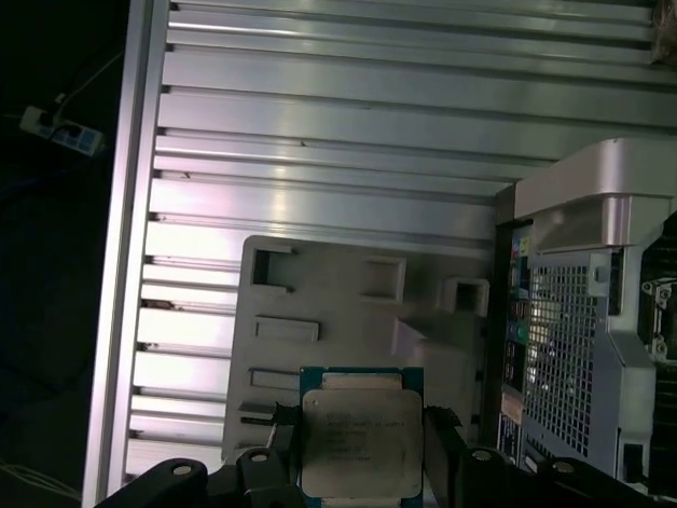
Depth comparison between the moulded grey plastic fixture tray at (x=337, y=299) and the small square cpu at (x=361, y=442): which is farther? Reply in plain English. Probably the moulded grey plastic fixture tray.
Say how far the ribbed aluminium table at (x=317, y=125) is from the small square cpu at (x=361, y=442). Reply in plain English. I get 0.309 metres.
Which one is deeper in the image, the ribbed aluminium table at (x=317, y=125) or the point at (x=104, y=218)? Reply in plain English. the point at (x=104, y=218)
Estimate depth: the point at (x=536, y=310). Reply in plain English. I'd estimate 0.318 metres.
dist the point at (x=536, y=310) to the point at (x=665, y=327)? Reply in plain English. approx 0.143 metres
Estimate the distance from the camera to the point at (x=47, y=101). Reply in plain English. I'd say 1.239 metres.
